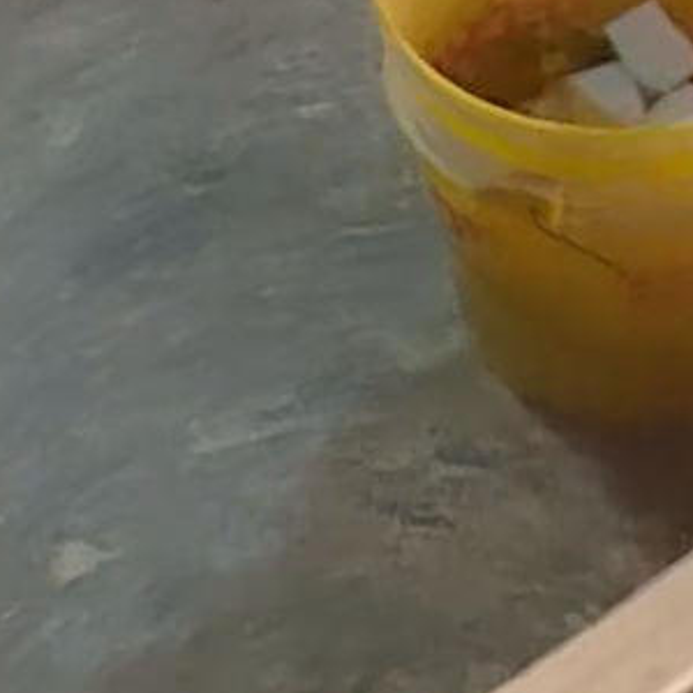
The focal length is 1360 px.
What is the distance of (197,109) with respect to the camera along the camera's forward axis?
4.793 feet

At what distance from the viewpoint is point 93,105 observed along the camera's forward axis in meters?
1.464

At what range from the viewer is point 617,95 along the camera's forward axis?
122.5cm

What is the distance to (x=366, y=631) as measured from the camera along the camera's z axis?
42.71 inches

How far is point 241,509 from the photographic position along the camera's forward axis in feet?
3.826

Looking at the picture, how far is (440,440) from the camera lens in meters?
1.162

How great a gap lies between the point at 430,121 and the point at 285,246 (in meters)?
0.427

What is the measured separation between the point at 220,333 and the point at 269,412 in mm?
102

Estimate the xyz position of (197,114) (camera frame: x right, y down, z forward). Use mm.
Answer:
(-155, -241, 1455)

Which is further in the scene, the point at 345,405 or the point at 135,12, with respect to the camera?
the point at 135,12

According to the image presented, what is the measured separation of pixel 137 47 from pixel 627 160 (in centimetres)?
77.0

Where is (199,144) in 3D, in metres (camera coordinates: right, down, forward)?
(-0.150, -0.206, 1.427)

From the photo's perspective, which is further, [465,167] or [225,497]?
[225,497]

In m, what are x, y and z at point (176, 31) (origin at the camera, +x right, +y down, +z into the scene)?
(-0.185, -0.343, 1.535)

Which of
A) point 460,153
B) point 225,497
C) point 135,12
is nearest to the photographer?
point 460,153

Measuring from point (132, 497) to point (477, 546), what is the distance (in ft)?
0.979

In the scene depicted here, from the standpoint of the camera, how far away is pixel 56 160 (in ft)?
4.694

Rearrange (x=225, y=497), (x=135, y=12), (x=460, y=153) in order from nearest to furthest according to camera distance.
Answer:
(x=460, y=153), (x=225, y=497), (x=135, y=12)

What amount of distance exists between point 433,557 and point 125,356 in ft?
1.149

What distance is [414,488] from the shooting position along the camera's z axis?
1155 millimetres

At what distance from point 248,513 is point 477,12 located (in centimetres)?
46.4

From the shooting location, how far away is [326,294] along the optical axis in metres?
1.296
